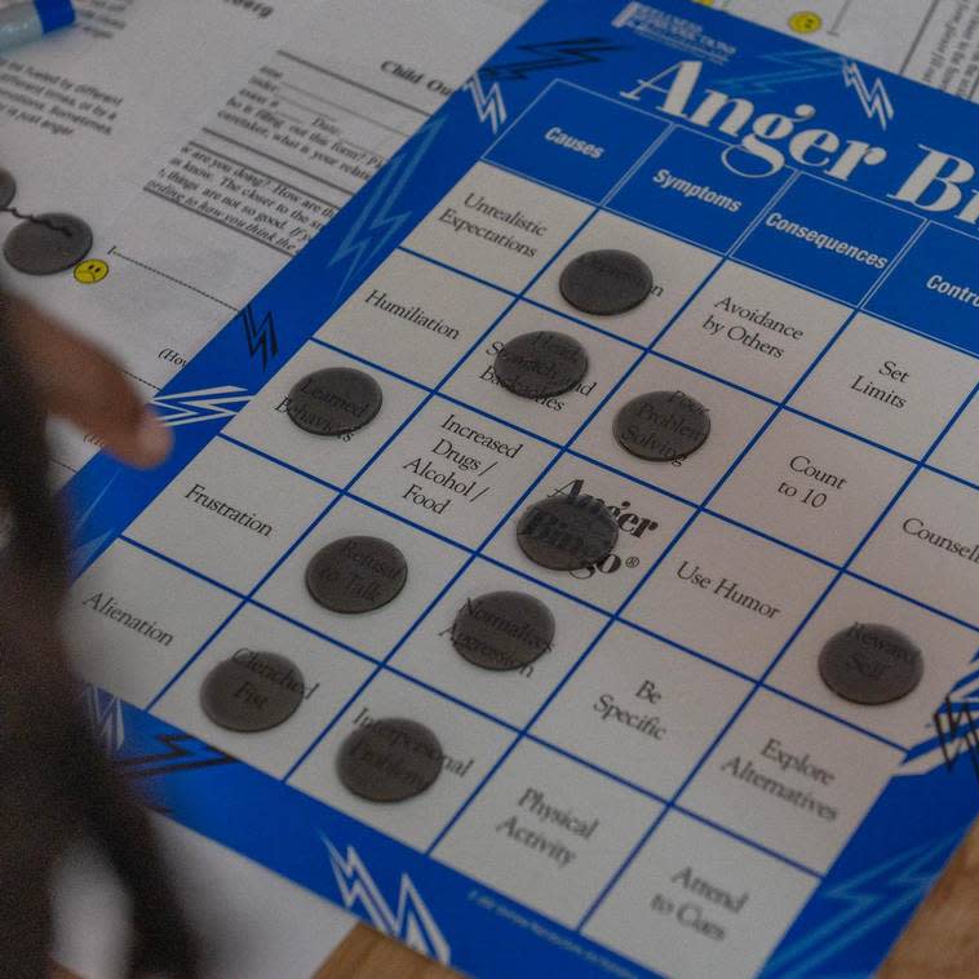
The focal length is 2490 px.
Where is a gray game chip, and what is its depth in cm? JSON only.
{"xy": [503, 630], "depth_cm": 58.1}
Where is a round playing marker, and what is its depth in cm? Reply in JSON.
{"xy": [357, 575], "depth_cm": 59.1}
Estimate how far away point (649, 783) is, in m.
0.560
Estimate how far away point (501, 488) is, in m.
0.610
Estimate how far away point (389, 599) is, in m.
0.589
